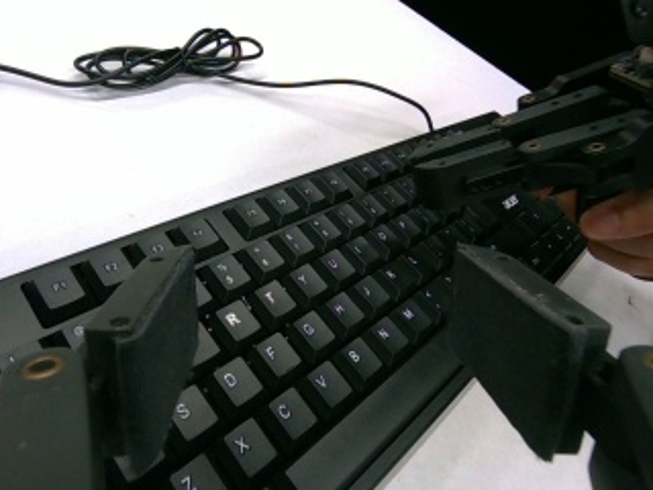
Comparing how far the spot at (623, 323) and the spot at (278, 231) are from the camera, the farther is the spot at (623, 323).
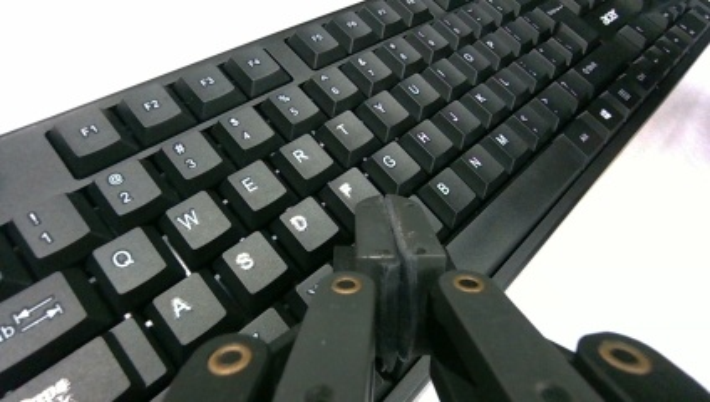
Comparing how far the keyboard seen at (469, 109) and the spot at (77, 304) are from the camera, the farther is the keyboard seen at (469, 109).
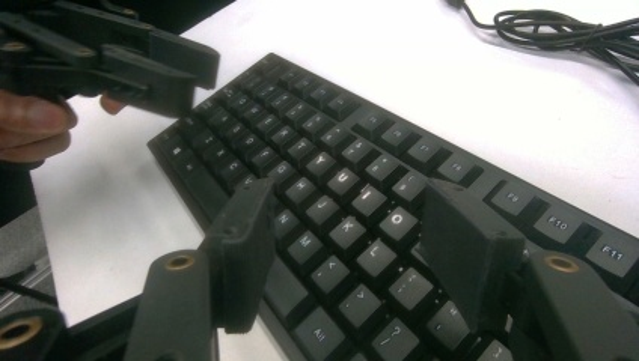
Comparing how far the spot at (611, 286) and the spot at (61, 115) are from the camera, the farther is the spot at (61, 115).
